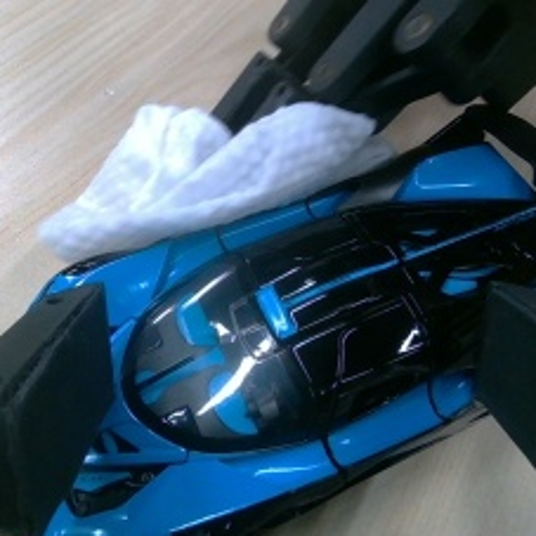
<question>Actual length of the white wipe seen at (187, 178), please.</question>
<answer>I'd say 6.6 cm.</answer>
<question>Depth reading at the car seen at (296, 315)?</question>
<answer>Somewhere near 9.9 cm.</answer>
